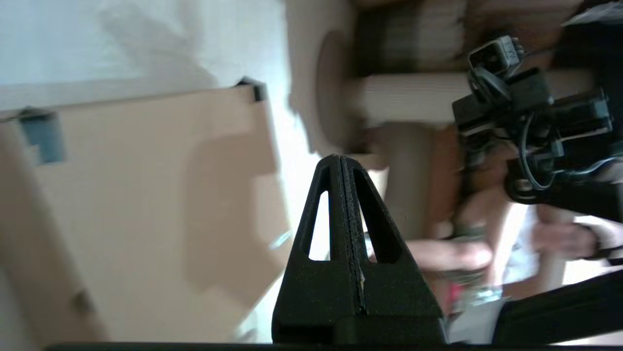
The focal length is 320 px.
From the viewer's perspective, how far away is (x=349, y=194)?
0.10 meters
